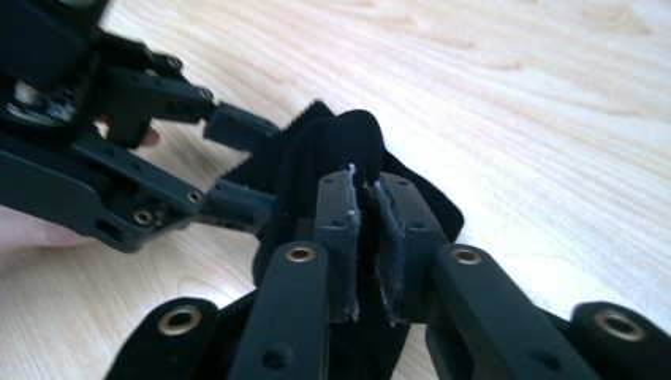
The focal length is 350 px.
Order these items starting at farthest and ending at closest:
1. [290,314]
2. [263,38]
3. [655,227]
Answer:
1. [263,38]
2. [655,227]
3. [290,314]

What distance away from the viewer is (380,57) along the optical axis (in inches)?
9.12

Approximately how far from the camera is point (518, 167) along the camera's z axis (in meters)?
0.18

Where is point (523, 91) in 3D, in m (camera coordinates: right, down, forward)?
(0.110, -0.058, 0.200)

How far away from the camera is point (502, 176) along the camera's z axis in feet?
0.58

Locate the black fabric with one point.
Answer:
(348, 151)

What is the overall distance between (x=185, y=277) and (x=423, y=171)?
0.14 meters

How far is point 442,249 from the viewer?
74mm

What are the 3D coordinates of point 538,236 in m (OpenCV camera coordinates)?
(0.096, 0.022, 0.161)

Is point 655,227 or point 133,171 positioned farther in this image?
point 655,227

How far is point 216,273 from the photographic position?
0.591ft

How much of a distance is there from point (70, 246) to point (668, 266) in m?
0.31

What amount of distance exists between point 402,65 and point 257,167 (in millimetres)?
118

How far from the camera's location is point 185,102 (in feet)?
0.55

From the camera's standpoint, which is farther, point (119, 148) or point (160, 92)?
point (160, 92)

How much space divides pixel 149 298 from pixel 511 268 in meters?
0.18

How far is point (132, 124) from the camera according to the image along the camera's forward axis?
0.534ft

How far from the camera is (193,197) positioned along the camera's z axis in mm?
142
